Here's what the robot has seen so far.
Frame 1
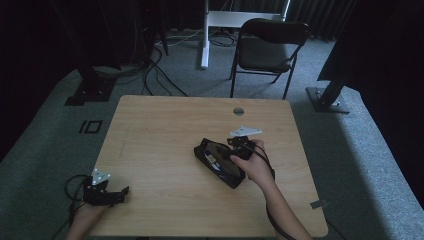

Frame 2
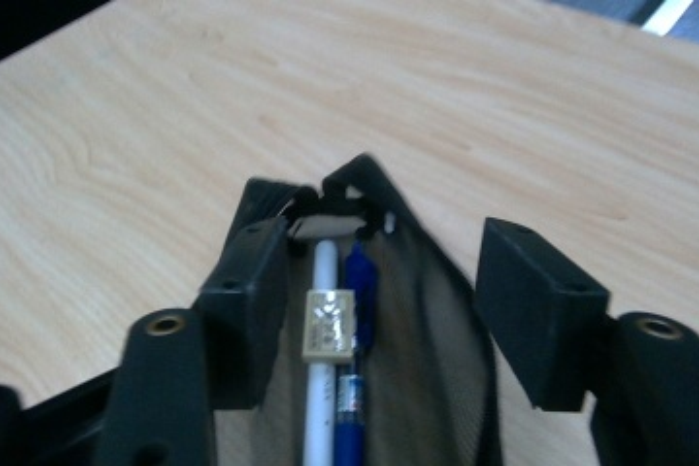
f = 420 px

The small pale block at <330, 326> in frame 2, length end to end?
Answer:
I'd put the small pale block at <330, 326> in frame 2 at 1.4in.
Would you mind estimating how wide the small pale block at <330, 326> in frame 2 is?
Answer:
It's about 0.9in across.
